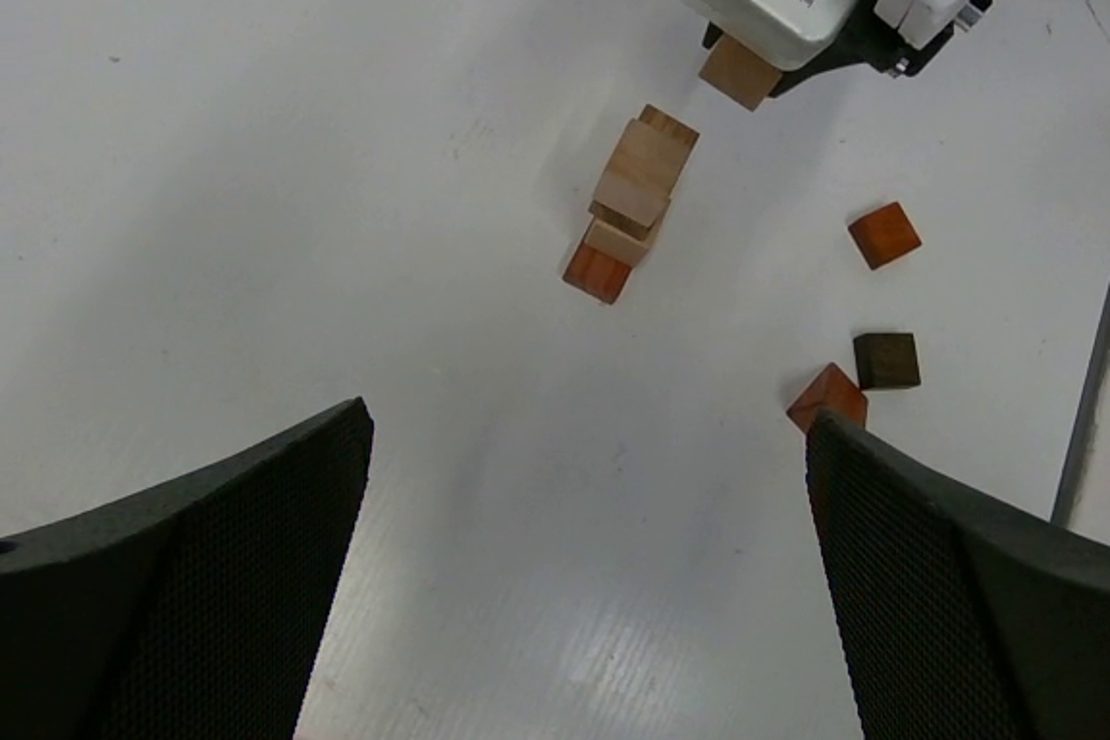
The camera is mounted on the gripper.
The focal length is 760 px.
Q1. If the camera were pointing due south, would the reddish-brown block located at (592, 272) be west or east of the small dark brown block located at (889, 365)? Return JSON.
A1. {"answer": "east"}

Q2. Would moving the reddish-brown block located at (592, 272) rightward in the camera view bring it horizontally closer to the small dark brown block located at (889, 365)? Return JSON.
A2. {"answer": "yes"}

